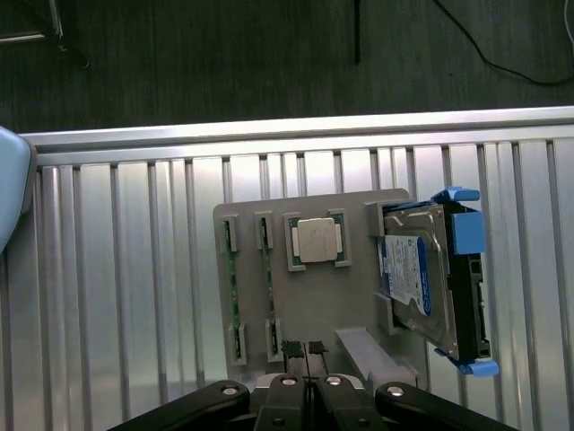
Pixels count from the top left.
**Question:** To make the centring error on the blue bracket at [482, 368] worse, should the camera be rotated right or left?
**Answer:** Left.

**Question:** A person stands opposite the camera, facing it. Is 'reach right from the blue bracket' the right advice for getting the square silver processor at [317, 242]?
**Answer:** Yes.

